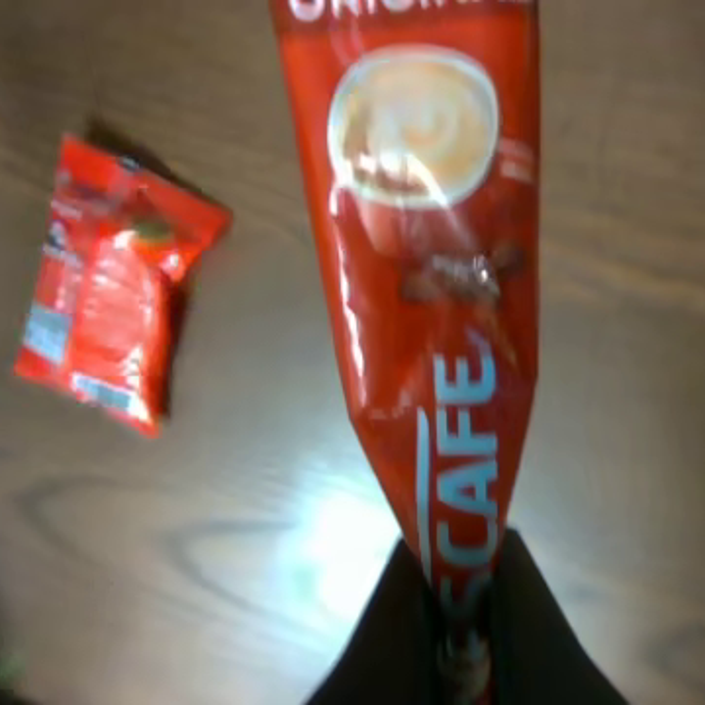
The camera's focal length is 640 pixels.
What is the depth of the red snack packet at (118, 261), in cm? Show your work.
Actual span ≈ 14.9 cm
Endpoints: (74, 394), (148, 173)
Span in pixels = √((148 - 74)² + (394 - 173)²) = 233 px
Distance = focal length · actual span / span in pixels = 640 · 14.9 / 233 = 40.9 cm
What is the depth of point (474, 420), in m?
0.073
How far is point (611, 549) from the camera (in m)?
0.397
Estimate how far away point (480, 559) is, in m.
0.075
